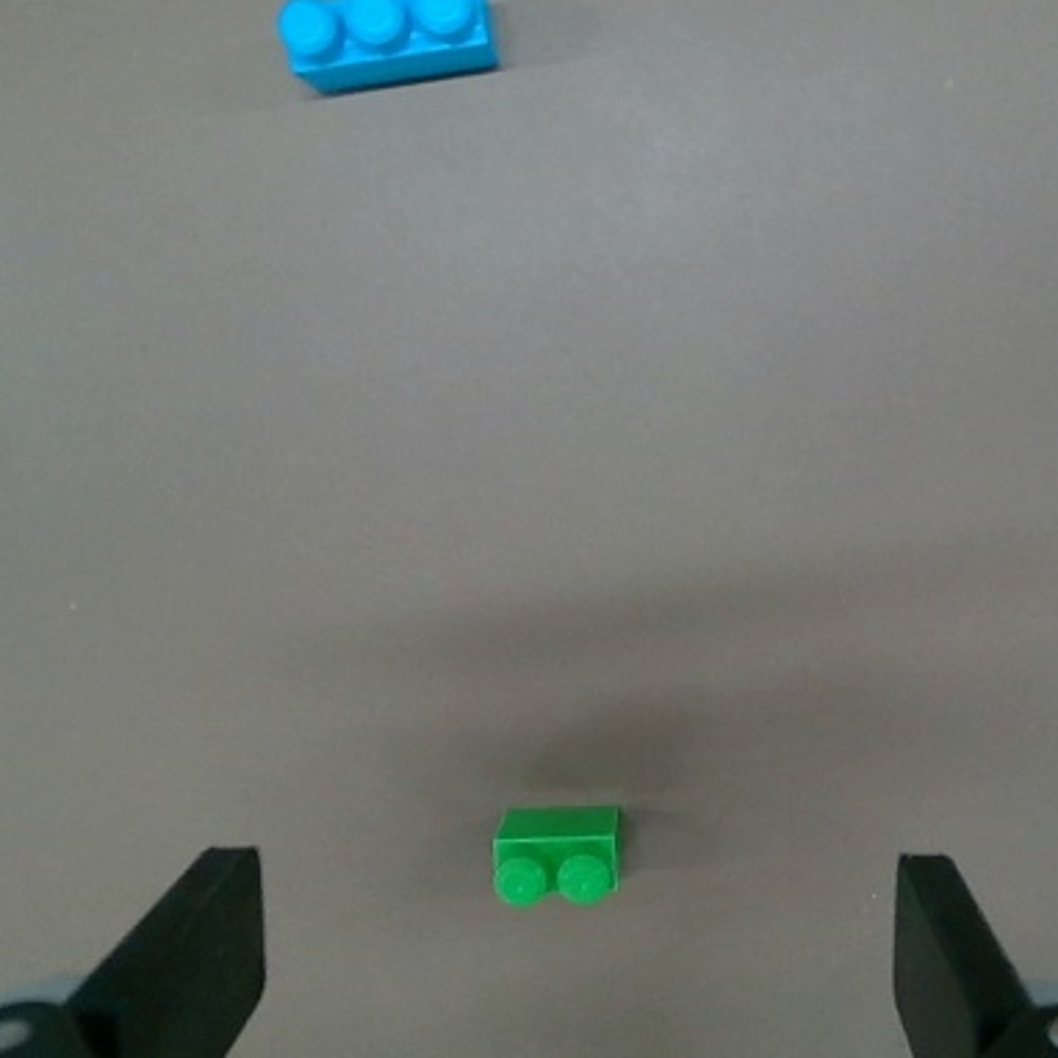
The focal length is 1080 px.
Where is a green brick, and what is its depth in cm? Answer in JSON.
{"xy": [560, 857], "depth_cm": 54.5}
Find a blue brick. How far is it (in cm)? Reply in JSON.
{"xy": [386, 34], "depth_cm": 49.5}
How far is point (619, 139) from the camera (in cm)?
54.6
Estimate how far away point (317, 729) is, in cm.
58.0
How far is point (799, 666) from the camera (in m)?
0.575
